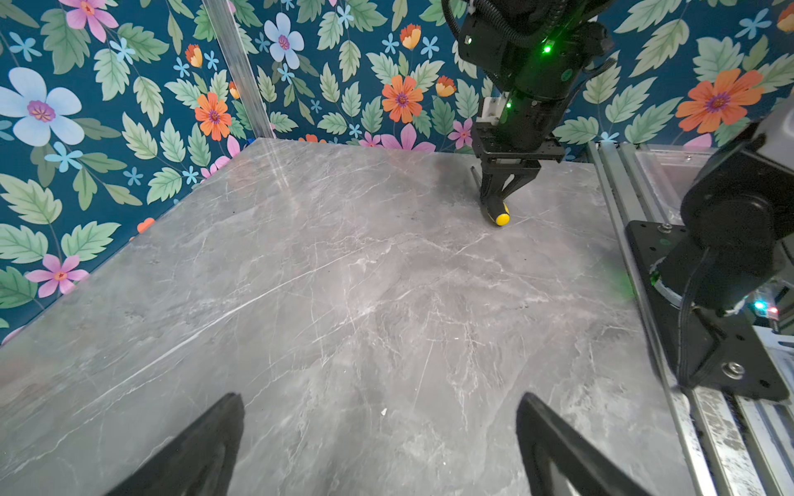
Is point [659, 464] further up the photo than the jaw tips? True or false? False.
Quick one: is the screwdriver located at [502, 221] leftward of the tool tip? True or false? false
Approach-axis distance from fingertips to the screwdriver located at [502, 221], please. 28.9 cm in the pointing direction.
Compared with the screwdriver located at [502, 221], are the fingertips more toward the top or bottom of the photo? The fingertips are nearer the bottom of the photo than the screwdriver located at [502, 221].
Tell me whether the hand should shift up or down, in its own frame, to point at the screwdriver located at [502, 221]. The gripper should go down.
